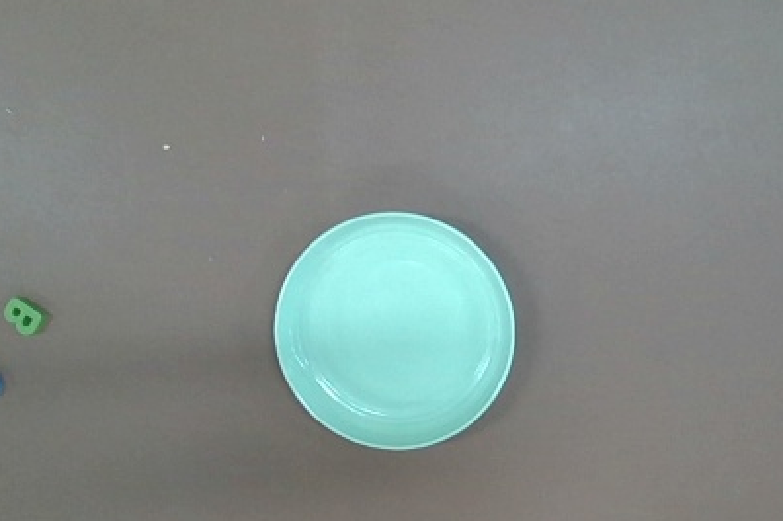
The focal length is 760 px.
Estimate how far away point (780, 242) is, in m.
0.621
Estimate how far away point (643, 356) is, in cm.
64.3
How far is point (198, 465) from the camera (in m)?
0.676
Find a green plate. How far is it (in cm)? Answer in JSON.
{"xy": [393, 328], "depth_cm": 64.5}
